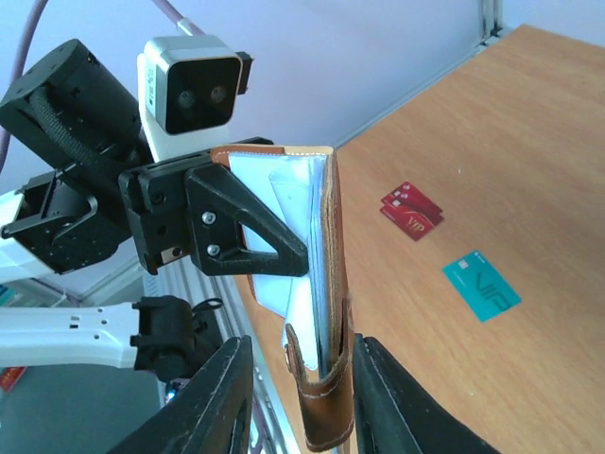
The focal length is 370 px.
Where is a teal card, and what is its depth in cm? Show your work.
Position in the image: (479, 284)
Edges: (461, 258), (502, 311)
Size in the image = sqrt((502 - 461)**2 + (311 - 258)**2) = 67 px
Real size ~ 8.1 cm
Distance from the camera = focal length * real size / size in the image = 370 * 8.1 / 67 = 44.7 cm
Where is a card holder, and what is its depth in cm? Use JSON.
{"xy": [297, 174], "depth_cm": 16.4}
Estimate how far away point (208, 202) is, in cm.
18.9
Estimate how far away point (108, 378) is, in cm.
60.7
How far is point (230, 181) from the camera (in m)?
0.190
